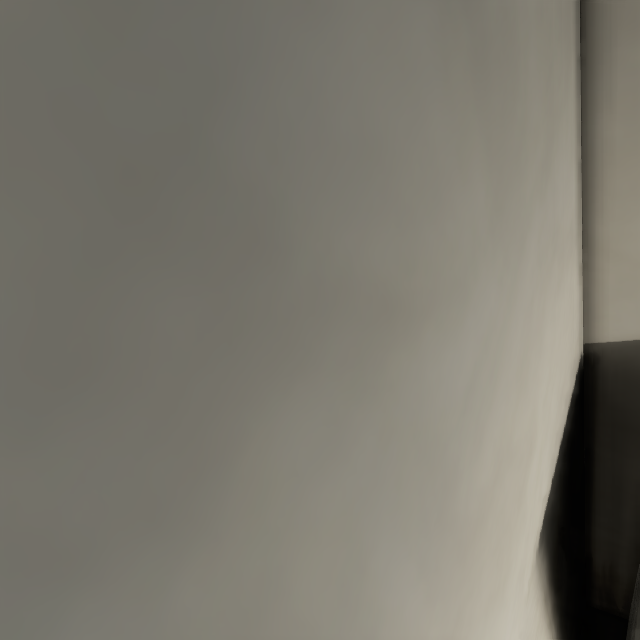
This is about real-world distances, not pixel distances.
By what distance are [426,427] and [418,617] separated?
5.51 inches

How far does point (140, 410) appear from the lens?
147mm

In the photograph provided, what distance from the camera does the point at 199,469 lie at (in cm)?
16.9

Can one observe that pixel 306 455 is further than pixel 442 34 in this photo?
No

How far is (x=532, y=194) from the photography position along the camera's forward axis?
1.666 ft

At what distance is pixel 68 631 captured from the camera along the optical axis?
136mm

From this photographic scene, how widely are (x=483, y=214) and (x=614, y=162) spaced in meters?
0.44

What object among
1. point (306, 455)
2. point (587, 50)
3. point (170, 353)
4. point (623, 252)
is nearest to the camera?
point (170, 353)

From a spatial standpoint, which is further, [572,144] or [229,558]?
[572,144]

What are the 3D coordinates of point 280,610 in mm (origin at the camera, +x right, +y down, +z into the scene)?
(-16, 116, 220)

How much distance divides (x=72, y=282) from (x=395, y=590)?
285mm

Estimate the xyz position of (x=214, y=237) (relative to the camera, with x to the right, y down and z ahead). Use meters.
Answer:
(-0.031, -0.024, 0.162)

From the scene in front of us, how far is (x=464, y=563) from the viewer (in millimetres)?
462

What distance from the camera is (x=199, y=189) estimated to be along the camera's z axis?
155mm

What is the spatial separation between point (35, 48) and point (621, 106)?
709mm

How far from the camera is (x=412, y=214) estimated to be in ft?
0.93

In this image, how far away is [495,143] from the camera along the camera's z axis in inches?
15.34

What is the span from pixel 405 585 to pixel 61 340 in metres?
0.29

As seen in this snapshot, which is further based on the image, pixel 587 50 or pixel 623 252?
pixel 623 252

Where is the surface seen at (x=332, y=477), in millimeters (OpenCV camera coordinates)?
(6, 70, 244)

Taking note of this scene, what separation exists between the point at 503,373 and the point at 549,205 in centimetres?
20.4

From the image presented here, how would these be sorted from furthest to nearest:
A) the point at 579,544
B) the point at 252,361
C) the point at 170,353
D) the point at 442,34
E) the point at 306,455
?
the point at 579,544 > the point at 442,34 > the point at 306,455 > the point at 252,361 > the point at 170,353

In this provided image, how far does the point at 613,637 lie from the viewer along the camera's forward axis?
6.946 feet
